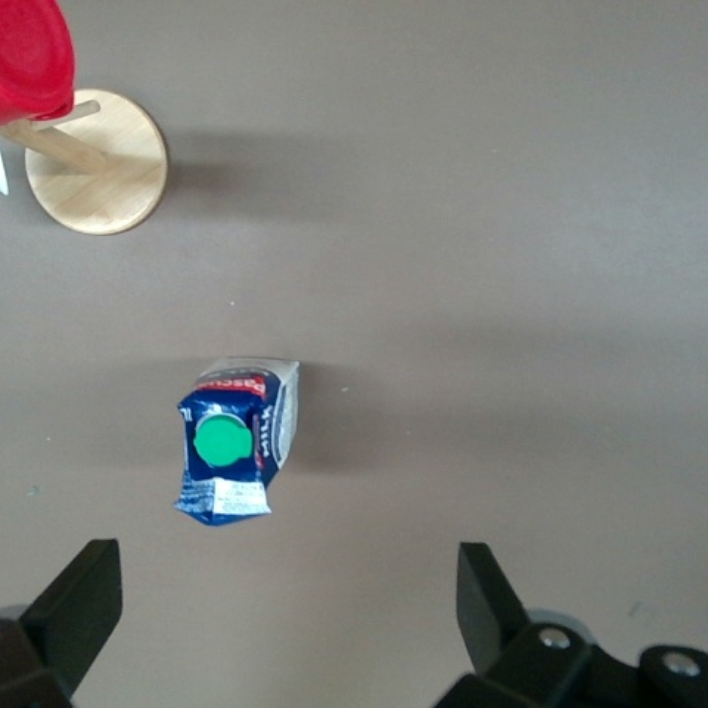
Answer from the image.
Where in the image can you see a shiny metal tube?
not in the image
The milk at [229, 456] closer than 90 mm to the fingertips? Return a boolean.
false
